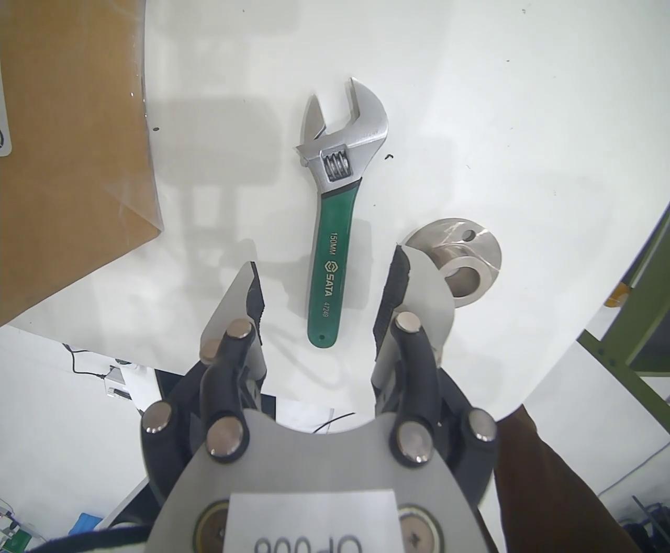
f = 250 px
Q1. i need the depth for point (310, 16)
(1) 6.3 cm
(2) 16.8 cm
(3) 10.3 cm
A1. 3

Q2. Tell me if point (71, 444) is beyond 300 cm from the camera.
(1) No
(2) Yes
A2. 1

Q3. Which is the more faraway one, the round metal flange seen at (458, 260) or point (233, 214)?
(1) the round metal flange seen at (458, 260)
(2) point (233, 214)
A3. 2

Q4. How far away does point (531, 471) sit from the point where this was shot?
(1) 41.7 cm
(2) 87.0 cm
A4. 1

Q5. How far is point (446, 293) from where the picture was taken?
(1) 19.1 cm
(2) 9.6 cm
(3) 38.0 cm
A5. 2

